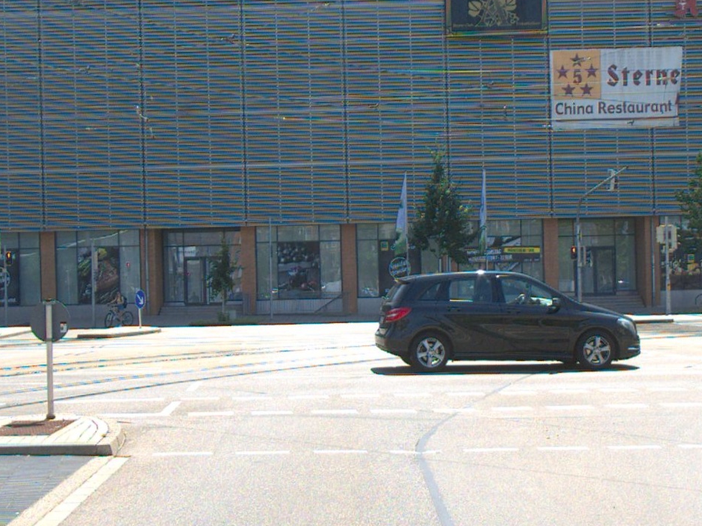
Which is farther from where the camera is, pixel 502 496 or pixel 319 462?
pixel 319 462

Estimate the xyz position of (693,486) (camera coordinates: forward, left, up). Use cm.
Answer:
(892, -254, -158)

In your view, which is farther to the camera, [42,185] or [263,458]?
[42,185]

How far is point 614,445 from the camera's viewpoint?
11118 mm

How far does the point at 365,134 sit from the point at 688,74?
17311mm

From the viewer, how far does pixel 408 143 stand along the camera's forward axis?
63644mm

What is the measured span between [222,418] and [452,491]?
193 inches

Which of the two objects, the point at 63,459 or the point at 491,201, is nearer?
the point at 63,459

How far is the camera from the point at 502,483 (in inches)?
355

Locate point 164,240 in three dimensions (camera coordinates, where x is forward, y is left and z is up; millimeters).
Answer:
(66543, 10268, 1191)

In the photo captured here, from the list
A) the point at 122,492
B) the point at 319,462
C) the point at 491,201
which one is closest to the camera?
the point at 122,492

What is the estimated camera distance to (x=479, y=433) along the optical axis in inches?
474

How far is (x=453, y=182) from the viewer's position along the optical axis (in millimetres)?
63672

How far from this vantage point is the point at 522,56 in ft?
209

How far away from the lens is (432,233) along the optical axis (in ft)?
181

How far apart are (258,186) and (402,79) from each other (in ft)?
30.6

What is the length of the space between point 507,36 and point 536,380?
4802 cm

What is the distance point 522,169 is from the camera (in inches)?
2505

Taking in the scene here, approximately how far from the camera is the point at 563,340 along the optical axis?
19.3m

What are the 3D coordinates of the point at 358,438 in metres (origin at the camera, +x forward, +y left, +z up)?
(11.72, -0.07, -1.63)

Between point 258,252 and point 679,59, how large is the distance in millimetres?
24219

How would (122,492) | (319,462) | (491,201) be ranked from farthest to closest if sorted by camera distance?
(491,201), (319,462), (122,492)

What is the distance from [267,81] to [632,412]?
5213 centimetres
